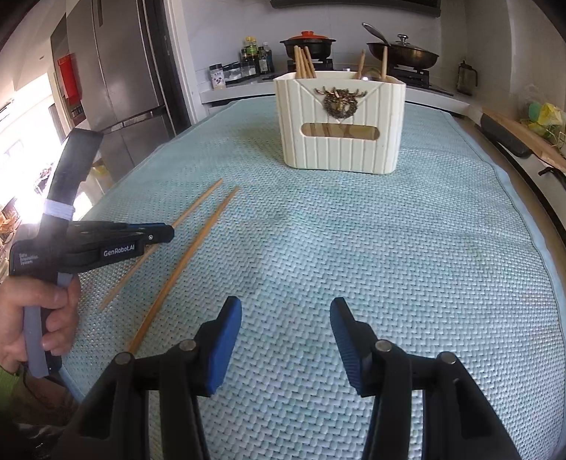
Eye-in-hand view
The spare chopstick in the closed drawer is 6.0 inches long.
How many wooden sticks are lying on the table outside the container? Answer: Two
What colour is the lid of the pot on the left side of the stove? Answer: Orange-red
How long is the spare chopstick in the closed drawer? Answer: 6.0 inches
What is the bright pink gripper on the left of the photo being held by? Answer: The gripper on the left is black, not pink, and a person's hand is holding it.
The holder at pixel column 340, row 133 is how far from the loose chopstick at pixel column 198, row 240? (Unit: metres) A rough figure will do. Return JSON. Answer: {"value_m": 0.21}
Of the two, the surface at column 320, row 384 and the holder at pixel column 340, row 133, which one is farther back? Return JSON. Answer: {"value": "holder at pixel column 340, row 133"}
